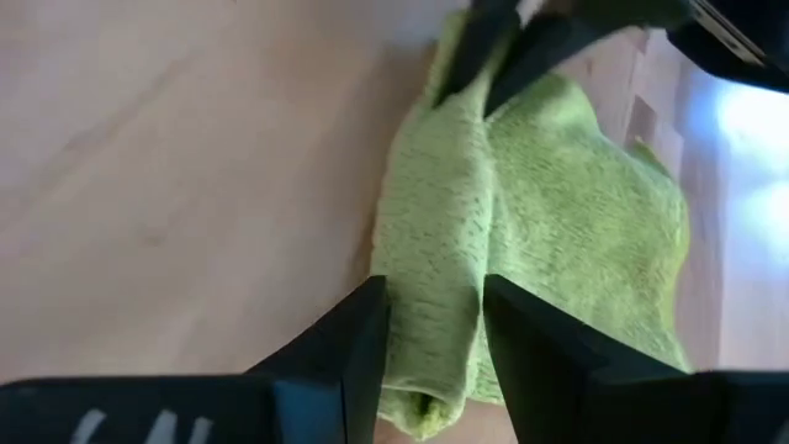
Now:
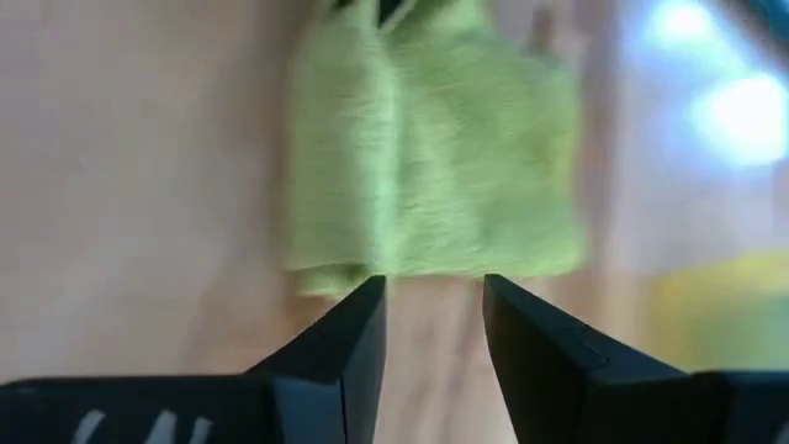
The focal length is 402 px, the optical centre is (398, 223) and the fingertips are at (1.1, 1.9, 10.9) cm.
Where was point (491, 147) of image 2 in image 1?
[589, 258]
